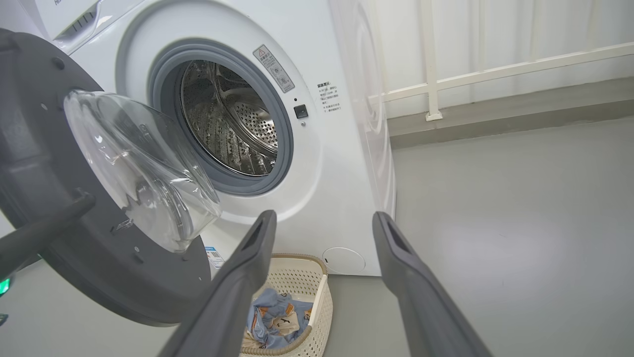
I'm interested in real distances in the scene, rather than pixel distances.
A straight line from pixel (50, 329) to pixel (288, 342) would be 882 millimetres long.
A straight line from pixel (211, 301) to pixel (341, 325) would be 556 millimetres long.
A straight line from pixel (263, 72) to pixel (585, 126) would be 1172 millimetres long.
Looking through the camera, pixel (585, 126) is about 843 millimetres away.
In this photo, of pixel (263, 72) and pixel (396, 102), the more distant one is pixel (396, 102).
